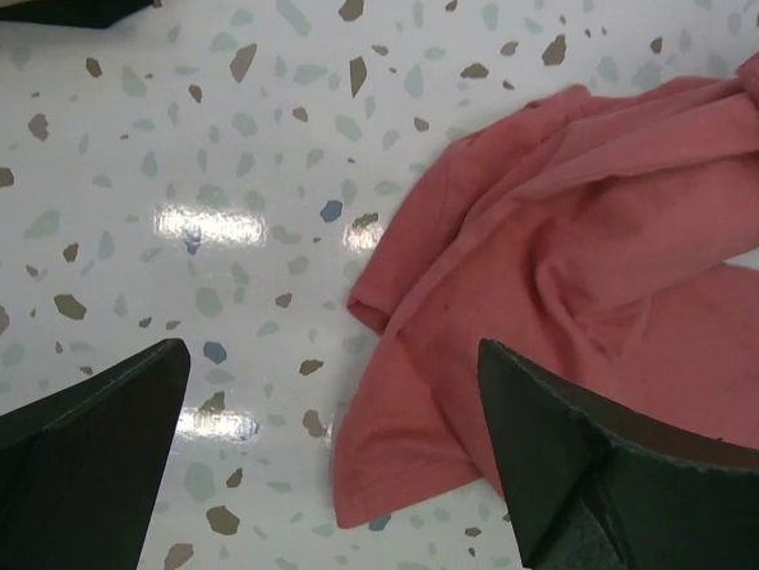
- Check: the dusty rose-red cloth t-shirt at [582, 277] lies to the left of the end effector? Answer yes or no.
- No.
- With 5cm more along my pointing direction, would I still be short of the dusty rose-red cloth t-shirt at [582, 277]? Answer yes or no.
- Yes.
